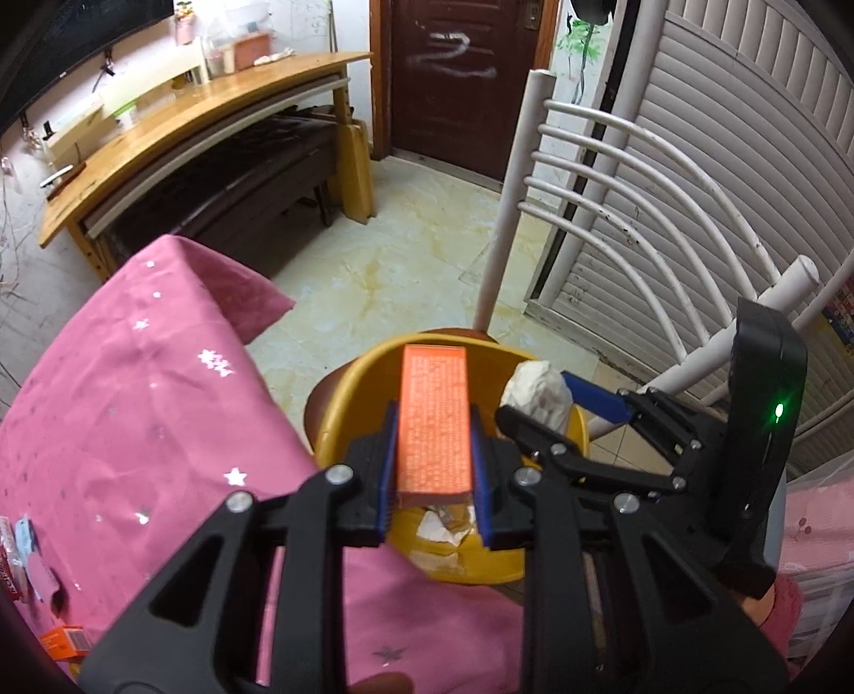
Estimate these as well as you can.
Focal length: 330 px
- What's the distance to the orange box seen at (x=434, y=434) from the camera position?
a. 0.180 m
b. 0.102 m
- b
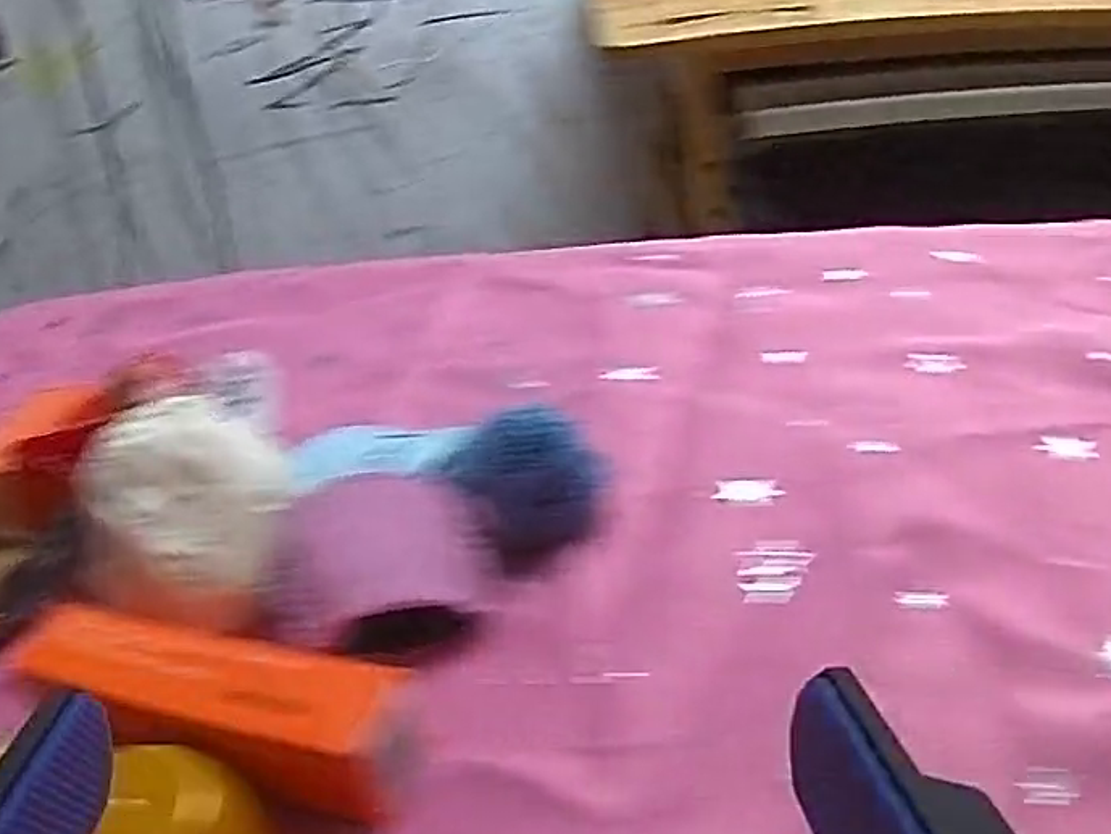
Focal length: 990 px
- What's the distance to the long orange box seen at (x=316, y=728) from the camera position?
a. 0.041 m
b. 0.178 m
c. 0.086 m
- b
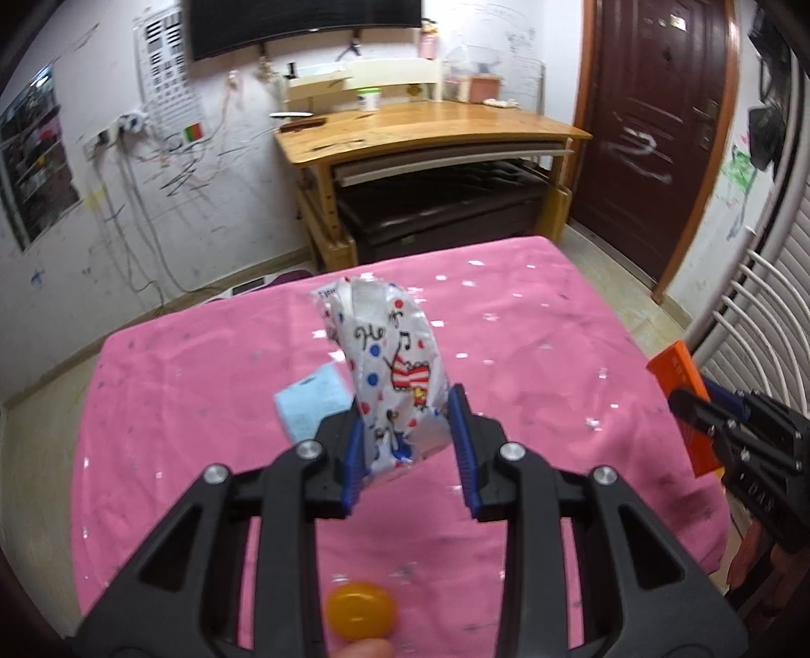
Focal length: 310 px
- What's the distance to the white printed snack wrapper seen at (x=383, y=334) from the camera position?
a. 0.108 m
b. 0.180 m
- a
